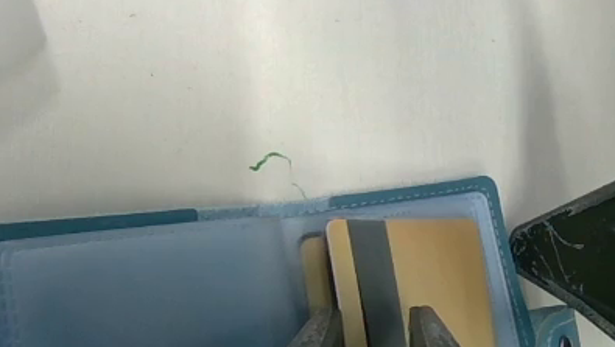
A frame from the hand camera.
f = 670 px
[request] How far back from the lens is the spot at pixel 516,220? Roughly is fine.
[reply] roughly 20 centimetres
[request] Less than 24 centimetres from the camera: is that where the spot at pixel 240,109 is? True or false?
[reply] true
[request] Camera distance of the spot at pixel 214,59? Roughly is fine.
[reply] roughly 16 centimetres
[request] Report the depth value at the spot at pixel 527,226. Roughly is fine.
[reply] roughly 19 centimetres
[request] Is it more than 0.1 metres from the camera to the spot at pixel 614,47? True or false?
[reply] true
